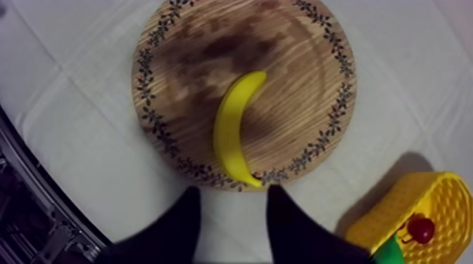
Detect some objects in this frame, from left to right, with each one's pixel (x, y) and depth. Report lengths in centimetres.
- round wooden board: [188, 53]; 34.3 cm
- yellow banana: [227, 147]; 31.8 cm
- red cherry: [421, 229]; 36.8 cm
- yellow basket: [444, 198]; 36.2 cm

